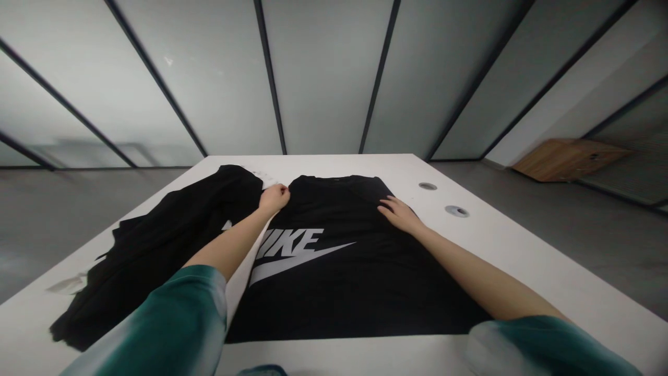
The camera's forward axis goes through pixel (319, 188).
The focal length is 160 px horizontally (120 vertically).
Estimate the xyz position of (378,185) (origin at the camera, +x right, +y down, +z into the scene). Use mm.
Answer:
(235, -18, 648)

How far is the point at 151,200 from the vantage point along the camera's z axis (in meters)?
0.59

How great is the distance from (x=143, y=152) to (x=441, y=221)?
354.1 centimetres

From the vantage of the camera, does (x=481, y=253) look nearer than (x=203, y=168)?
Yes

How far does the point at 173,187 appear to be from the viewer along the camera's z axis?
0.66 meters

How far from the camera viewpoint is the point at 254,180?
63.7 cm

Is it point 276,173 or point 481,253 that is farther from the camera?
point 276,173

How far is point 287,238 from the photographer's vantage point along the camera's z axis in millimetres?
430

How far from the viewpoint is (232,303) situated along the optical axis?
298 mm

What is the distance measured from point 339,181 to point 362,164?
242 mm

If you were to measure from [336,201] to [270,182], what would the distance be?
0.32 metres

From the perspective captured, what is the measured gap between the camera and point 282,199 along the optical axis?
458 millimetres

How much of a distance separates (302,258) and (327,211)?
18.7cm

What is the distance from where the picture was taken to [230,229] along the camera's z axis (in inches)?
12.94

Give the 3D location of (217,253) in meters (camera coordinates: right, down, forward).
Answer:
(-0.179, 0.149, 0.283)

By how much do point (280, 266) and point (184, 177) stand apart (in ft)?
2.36

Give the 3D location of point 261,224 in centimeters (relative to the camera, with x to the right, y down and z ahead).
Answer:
(-13.4, 10.8, 37.1)

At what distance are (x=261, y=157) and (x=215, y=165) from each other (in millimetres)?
228

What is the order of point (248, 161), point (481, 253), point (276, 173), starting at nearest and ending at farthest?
point (481, 253) → point (276, 173) → point (248, 161)

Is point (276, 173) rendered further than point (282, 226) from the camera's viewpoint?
Yes

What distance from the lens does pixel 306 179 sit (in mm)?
694

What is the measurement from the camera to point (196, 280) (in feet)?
0.74

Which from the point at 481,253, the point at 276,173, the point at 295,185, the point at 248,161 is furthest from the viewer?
the point at 248,161
